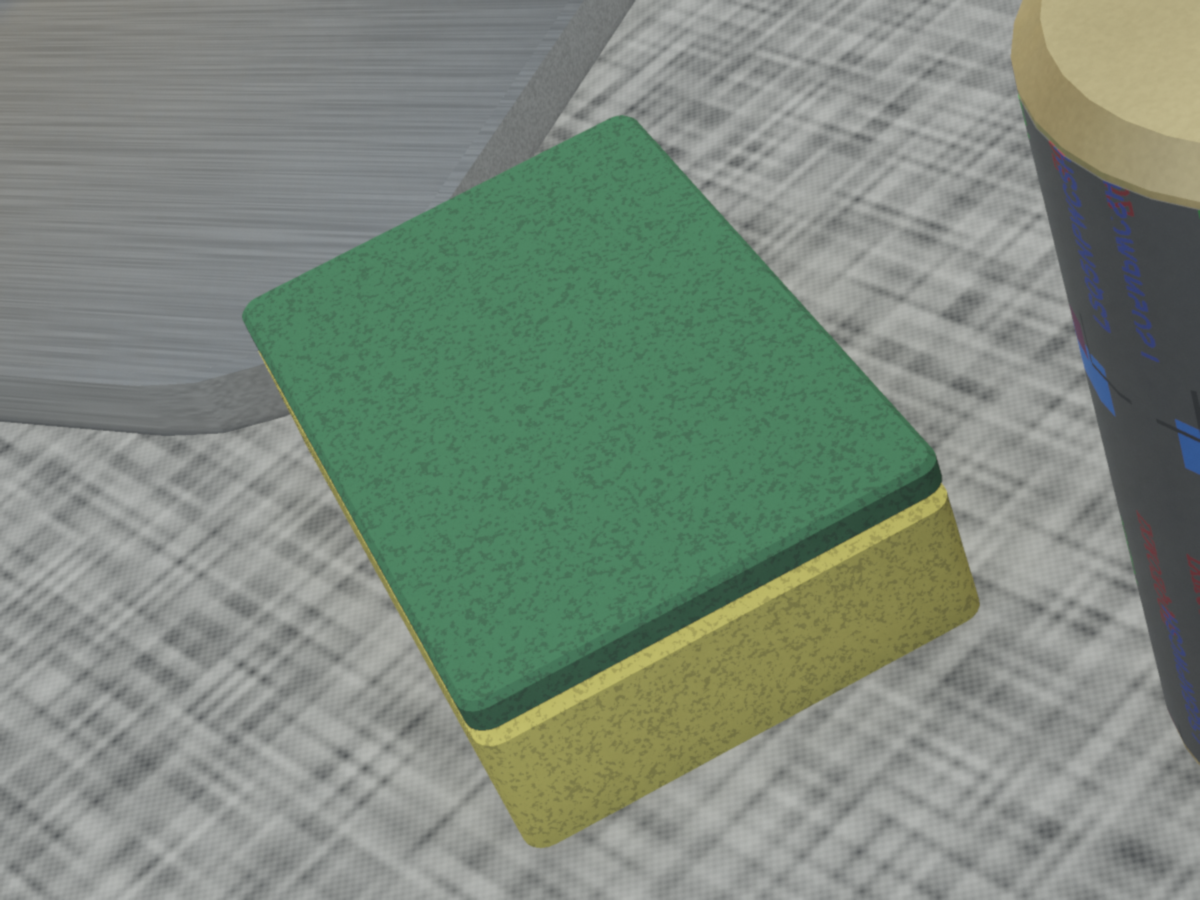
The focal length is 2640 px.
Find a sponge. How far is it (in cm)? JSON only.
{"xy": [610, 474], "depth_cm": 37.3}
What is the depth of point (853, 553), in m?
0.36
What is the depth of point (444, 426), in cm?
39.3
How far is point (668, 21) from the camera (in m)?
0.52
